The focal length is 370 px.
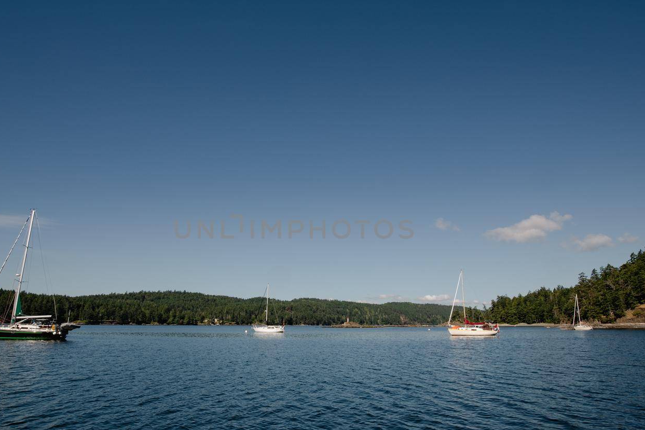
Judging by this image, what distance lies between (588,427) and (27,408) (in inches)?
1666

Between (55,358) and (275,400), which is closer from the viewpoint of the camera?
(275,400)

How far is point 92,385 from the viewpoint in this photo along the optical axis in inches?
1482

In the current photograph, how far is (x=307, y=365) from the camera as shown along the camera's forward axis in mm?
59178

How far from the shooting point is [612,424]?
90.3ft

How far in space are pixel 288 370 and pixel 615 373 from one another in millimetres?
42292

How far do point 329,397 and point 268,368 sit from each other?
71.8 feet

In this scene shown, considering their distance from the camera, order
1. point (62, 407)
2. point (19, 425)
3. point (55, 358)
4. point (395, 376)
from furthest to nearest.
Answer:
point (55, 358) > point (395, 376) > point (62, 407) > point (19, 425)

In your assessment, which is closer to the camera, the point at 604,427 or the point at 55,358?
the point at 604,427

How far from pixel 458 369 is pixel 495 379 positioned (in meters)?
9.98

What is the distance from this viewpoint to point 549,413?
30.7 metres

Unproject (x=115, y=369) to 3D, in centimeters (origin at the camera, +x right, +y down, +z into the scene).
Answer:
(-2948, 2223, 4919)

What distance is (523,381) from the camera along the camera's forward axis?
45.6 m

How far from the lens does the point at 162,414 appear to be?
1072 inches

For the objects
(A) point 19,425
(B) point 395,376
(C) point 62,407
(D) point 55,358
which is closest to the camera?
(A) point 19,425

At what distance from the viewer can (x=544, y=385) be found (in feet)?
140

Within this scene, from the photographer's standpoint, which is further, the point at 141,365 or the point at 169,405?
the point at 141,365

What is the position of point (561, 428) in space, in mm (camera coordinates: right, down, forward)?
(16291, 14911, 26453)

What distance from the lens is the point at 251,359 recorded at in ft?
217

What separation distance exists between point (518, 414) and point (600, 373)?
93.8 ft

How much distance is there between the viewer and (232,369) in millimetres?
52564

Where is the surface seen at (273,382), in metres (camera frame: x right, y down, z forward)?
(-5.96, 20.17, 42.73)

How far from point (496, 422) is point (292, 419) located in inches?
590
